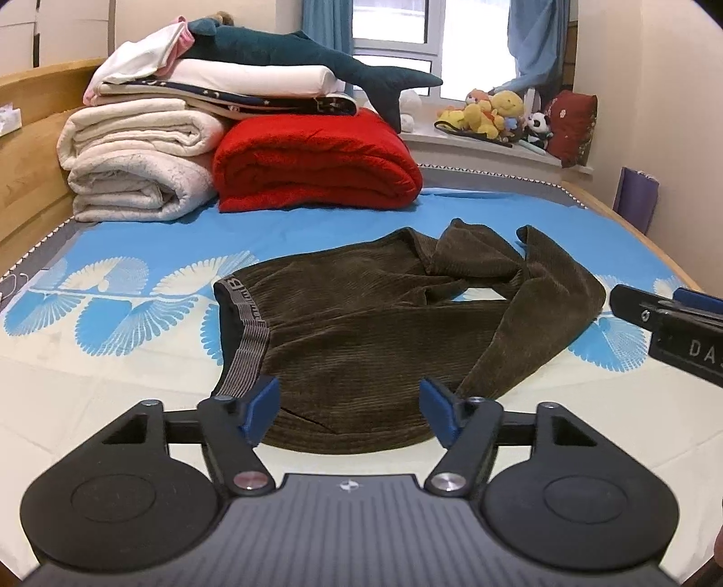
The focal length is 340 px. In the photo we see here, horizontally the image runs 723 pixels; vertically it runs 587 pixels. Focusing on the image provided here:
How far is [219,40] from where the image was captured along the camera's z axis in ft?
2.479

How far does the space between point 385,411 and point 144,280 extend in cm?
56.2

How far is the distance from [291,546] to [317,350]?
16.65 inches

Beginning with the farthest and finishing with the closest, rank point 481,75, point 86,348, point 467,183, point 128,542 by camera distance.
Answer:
point 481,75, point 467,183, point 86,348, point 128,542

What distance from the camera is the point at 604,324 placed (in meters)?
0.540

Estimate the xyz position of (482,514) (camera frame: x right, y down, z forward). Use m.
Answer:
(0.024, 0.040, 0.050)

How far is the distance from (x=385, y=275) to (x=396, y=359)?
18.6 centimetres

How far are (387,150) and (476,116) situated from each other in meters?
0.925

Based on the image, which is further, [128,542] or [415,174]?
[415,174]

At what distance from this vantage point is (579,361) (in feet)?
1.516

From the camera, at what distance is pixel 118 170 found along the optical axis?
2.515 feet

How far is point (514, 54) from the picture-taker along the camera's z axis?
1405 millimetres

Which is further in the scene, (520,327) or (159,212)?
(159,212)

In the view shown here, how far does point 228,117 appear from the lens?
0.827 m

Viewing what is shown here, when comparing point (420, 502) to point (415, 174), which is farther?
point (415, 174)

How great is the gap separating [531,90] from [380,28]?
104.2cm

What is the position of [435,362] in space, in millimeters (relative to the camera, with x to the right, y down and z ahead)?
(118, 84, 459)

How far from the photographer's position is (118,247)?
73.0 cm

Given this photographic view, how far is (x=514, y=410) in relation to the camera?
0.393 meters

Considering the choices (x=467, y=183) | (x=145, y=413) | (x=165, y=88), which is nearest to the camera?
(x=145, y=413)

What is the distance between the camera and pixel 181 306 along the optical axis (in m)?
0.549

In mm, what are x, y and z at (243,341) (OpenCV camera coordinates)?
(-153, 54, 453)

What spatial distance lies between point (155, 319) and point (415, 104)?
1326 mm
